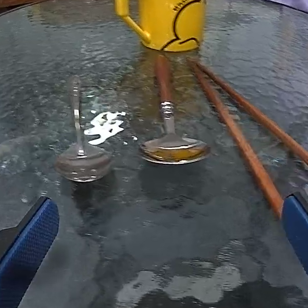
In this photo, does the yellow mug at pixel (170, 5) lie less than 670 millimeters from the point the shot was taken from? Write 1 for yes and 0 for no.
1
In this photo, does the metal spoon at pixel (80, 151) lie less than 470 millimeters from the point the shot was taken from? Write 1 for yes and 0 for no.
1
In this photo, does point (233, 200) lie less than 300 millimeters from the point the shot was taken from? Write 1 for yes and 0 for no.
1
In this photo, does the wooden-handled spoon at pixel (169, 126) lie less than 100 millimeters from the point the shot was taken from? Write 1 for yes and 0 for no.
0
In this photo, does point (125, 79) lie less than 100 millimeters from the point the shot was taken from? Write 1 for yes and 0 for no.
0
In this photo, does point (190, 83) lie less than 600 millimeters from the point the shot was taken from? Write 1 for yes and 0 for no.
1
